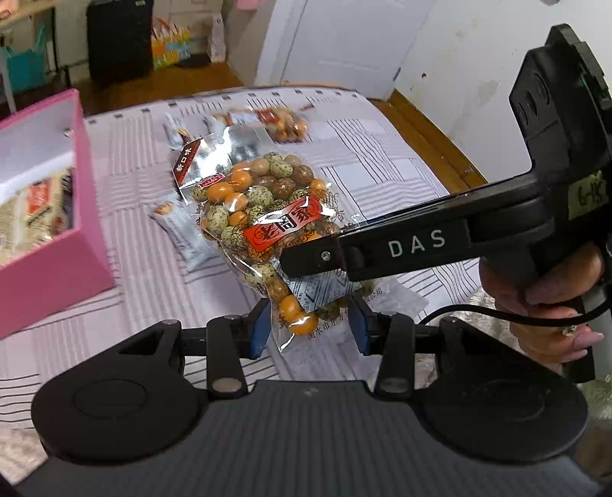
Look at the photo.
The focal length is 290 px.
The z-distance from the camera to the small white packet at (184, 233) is 326 millimetres.
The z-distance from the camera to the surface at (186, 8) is 1177 millimetres.
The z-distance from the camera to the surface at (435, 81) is 1448 millimetres.
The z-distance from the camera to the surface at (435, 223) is 85 millimetres.
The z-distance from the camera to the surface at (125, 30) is 915 millimetres.
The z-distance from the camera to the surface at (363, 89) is 1648 millimetres.
